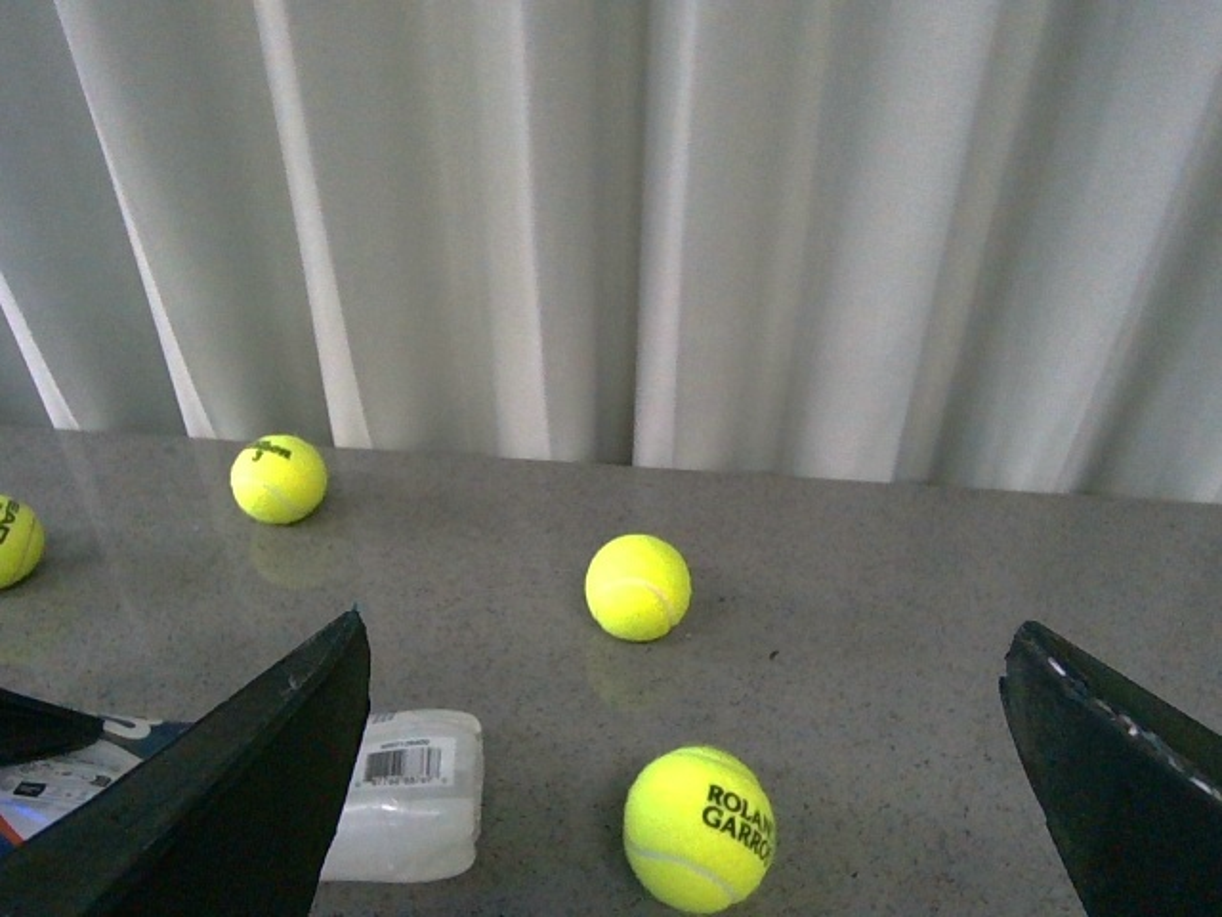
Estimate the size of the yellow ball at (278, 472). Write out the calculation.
Real size ≈ 6.7 cm
Opposite edges: (278, 434), (278, 522)
Apparent size = 522 − 434 = 88 px
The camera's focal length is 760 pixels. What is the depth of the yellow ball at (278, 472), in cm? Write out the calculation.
Distance = focal length × real size ÷ apparent size = 760 × 6.7 ÷ 88 = 57.9 cm
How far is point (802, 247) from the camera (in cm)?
59.6
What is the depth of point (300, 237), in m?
0.589
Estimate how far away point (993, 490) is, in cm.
67.1
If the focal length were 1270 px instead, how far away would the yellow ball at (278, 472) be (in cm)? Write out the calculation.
Distance = focal length × real size ÷ apparent size = 1270 × 6.7 ÷ 88 = 96.7 cm
